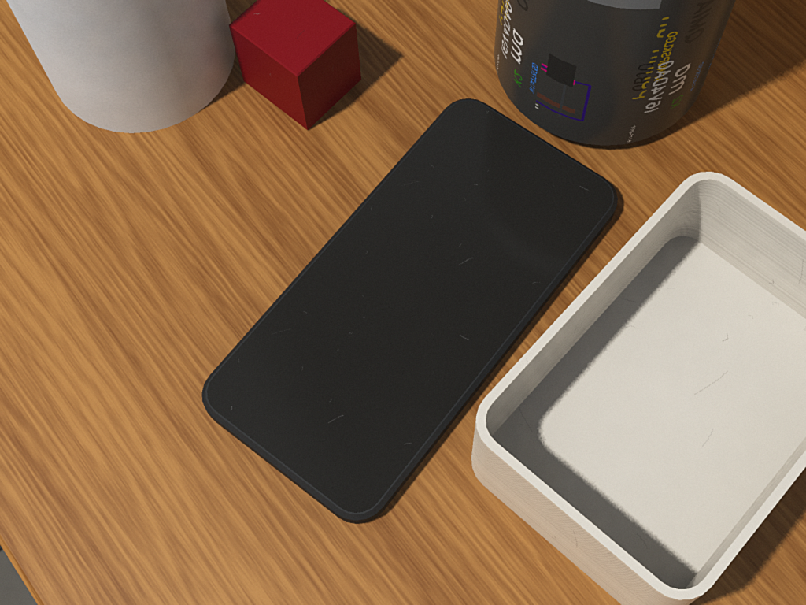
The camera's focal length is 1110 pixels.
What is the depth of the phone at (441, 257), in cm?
38.8
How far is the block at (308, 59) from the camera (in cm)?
40.1
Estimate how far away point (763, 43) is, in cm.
41.7
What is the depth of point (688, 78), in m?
0.370
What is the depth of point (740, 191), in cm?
34.5
